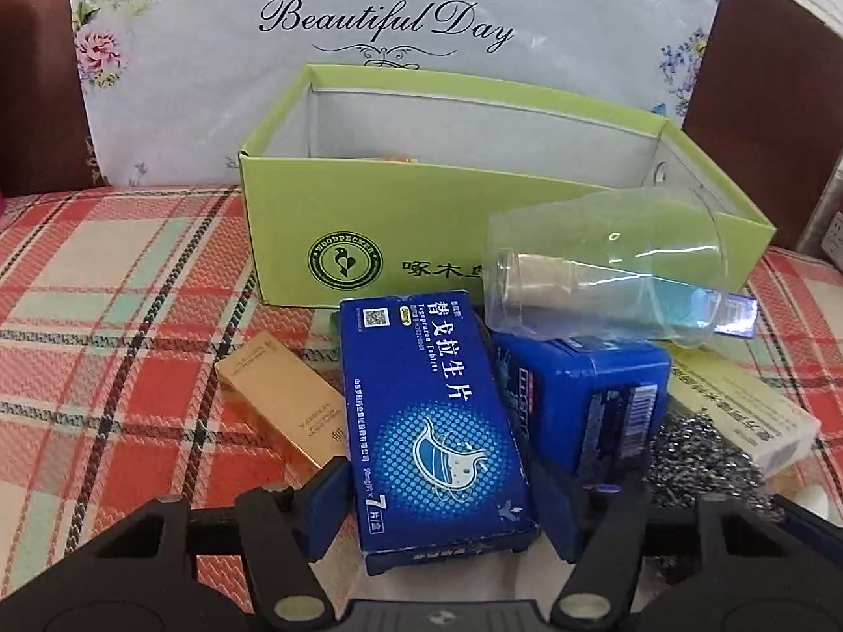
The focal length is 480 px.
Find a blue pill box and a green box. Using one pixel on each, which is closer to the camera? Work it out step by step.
Blue pill box: at (434, 460), depth ≈ 15.1 cm
Green box: at (341, 222), depth ≈ 20.8 cm
Compare the depths: 15.1 < 20.8
Closer to the camera: blue pill box
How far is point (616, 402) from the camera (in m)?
0.165
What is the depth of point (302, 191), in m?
0.195
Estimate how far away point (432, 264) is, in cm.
23.0
